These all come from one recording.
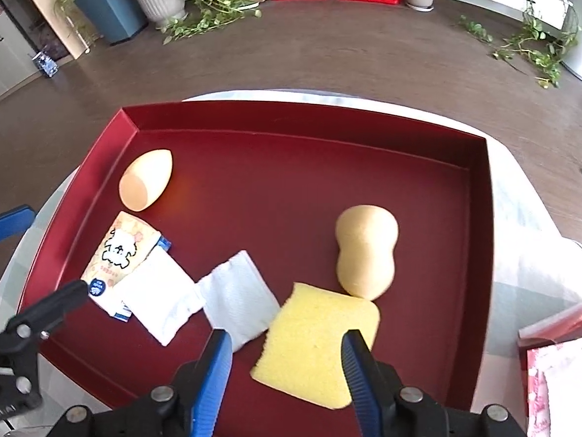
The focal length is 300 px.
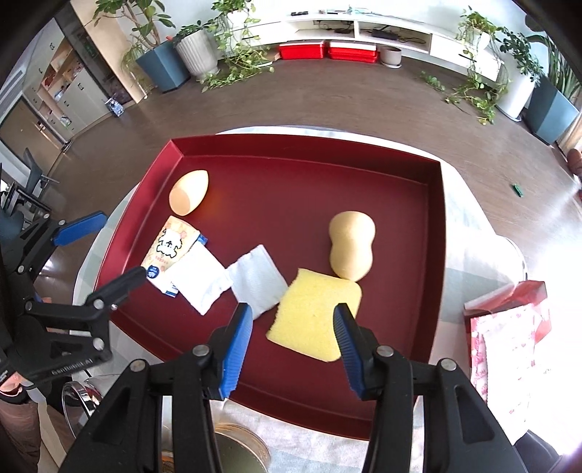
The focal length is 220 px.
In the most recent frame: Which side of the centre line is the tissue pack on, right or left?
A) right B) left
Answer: B
